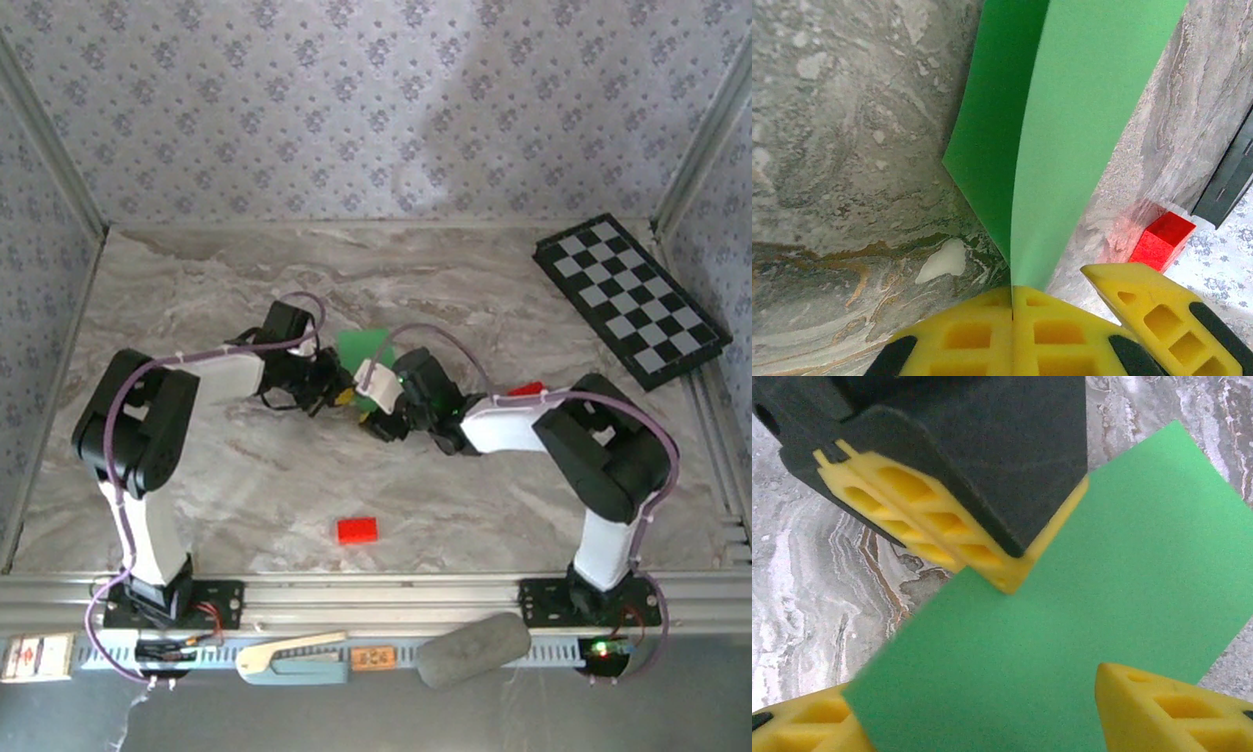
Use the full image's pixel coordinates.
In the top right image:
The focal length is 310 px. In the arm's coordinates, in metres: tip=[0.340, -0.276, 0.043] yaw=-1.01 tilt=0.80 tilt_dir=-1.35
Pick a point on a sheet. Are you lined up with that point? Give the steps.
Sheet: at (1065, 117)
Spot straight below the gripper: (958, 254)
Gap right in the picture ≈ 0.020 m
Gap up in the picture ≈ 0.053 m
Picture right, in the arm's axes = (cos(yaw), sin(yaw)) = (cos(-1.01), sin(-1.01)) = (0.532, -0.847)
Picture up, in the arm's axes = (-sin(yaw), cos(yaw)) = (0.847, 0.532)
Move = gap right × picture right + gap up × picture up = 0.020 × (0.532, -0.847) + 0.053 × (0.847, 0.532) = (0.056, 0.011) m
Goal = tip + move = (0.340, -0.276) + (0.056, 0.011) = (0.396, -0.265) m
Distance to move = √(0.056² + 0.011²) = 0.057 m
Lined up (within 0.02 m)? 0.057 ≥ 0.02, so no
